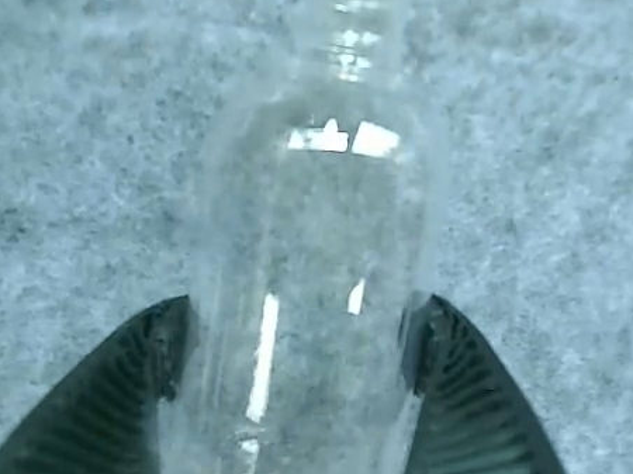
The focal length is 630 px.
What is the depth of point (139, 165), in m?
0.118
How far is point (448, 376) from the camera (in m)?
0.099
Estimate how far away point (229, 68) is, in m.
0.115
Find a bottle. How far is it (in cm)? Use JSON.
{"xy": [318, 194], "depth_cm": 11.6}
